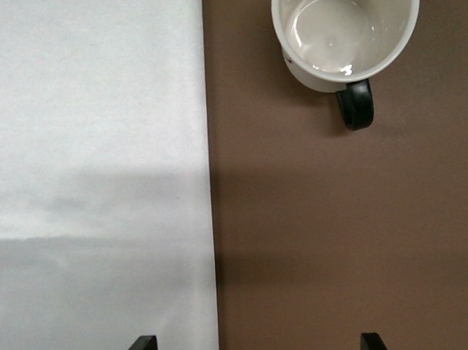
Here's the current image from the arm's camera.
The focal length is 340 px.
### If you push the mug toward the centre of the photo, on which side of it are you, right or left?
right

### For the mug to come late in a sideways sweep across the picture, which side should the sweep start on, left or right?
left

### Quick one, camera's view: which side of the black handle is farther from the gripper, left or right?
right

